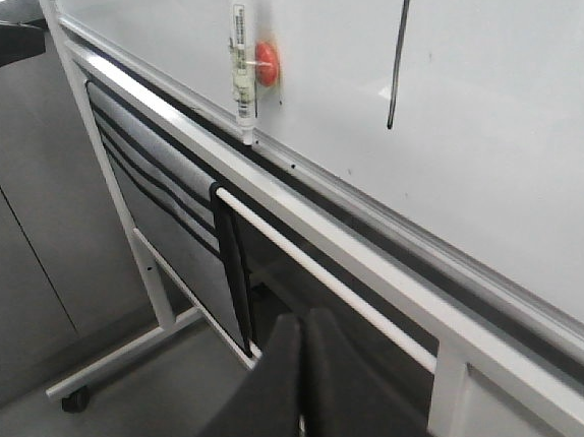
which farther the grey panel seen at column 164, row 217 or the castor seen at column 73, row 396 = castor
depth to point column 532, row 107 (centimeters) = 19.6
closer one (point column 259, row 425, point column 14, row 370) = point column 259, row 425
